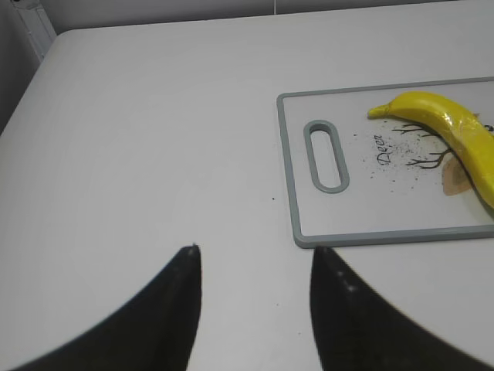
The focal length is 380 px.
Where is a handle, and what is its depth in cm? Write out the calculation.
Location: (318, 125)
Edge pixels: (308, 161), (342, 152)
Size in pixels = √((342 − 308)² + (161 − 152)²) = 35 px
True size ≈ 3.9 cm
Depth = focal length × true size ÷ size in pixels = 380 × 3.9 ÷ 35 = 42.3 cm
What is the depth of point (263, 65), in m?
0.556
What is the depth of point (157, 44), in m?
0.610
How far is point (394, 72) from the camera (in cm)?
52.5
